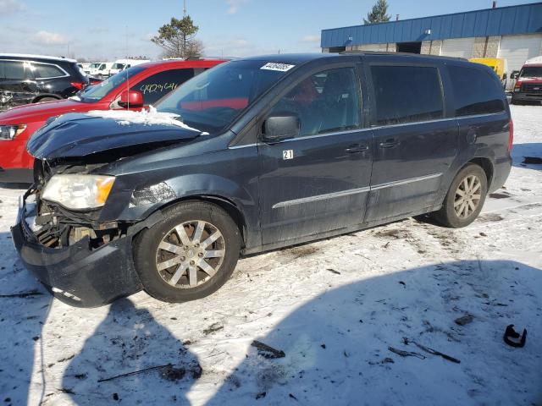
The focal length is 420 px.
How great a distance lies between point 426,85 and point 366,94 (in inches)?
34.8

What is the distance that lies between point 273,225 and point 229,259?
0.46 m

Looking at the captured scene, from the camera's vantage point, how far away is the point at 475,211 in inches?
192

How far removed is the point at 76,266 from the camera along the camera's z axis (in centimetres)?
266

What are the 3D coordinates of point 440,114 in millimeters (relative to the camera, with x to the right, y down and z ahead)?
(1720, -897, 4227)

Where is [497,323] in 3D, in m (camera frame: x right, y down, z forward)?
(1.62, 0.86, 2.98)

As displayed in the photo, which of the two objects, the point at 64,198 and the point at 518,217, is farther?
the point at 518,217

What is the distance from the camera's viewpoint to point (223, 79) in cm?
395

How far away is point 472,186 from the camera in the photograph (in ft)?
15.6

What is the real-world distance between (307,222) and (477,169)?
241 centimetres

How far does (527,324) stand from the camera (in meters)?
2.97

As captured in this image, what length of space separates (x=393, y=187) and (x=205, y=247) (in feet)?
6.36

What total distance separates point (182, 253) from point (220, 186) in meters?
0.55

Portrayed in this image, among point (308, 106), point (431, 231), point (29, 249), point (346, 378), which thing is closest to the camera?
point (346, 378)

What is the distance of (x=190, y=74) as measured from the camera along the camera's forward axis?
6387mm

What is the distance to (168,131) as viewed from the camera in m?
3.00

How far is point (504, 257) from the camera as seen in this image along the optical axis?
4.04 m

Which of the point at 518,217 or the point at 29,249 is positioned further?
the point at 518,217

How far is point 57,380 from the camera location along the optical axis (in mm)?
2334

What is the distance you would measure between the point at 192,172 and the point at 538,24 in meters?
38.1

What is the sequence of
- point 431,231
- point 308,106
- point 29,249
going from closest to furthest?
point 29,249, point 308,106, point 431,231

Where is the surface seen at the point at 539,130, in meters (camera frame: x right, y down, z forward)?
(8.23, -2.22, 12.77)

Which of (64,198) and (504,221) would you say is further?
(504,221)
